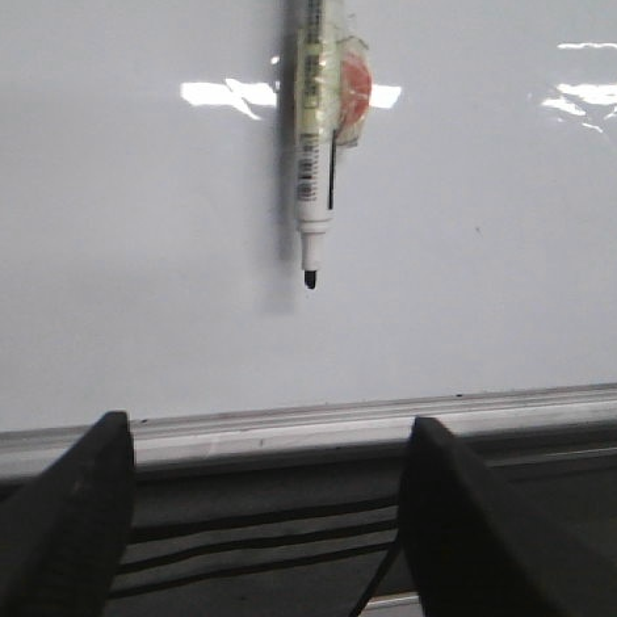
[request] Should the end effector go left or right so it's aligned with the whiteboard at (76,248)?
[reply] left
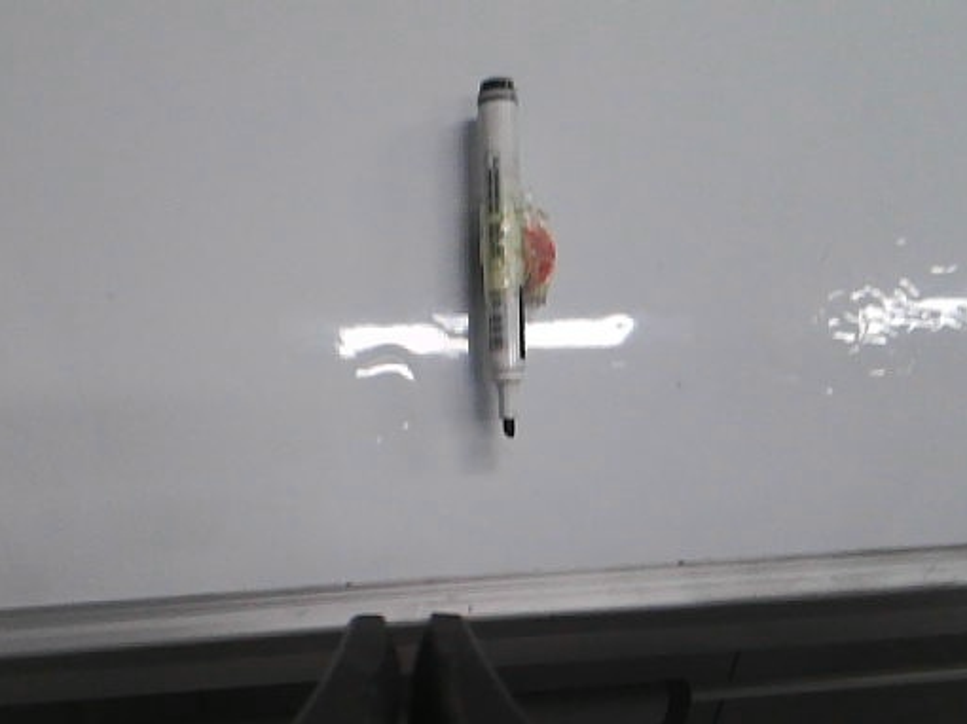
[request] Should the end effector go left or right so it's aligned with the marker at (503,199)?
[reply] right
